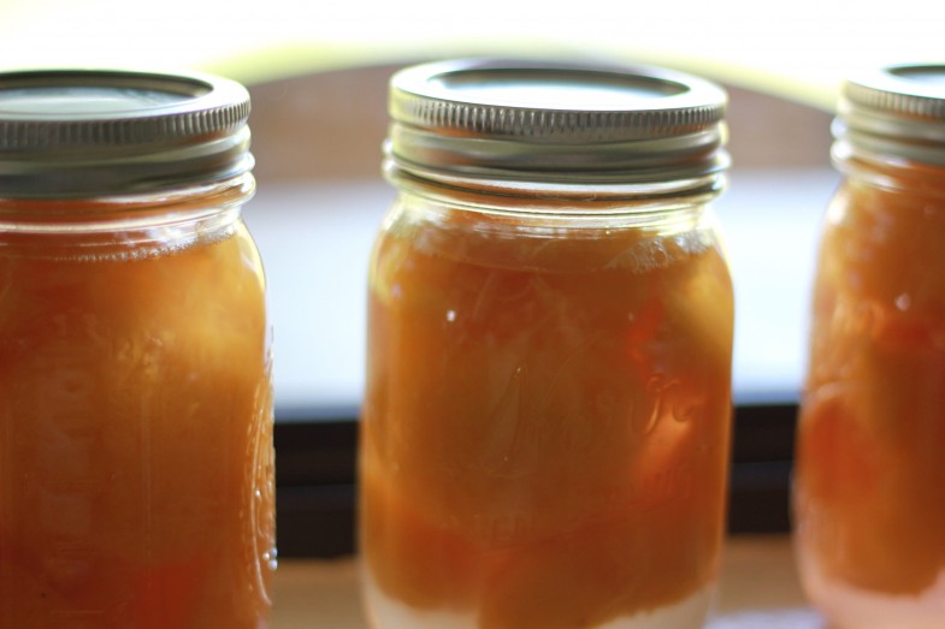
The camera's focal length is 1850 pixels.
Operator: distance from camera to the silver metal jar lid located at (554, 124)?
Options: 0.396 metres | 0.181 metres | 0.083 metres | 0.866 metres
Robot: 0.396 metres
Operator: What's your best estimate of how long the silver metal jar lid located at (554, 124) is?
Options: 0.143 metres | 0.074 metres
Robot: 0.074 metres
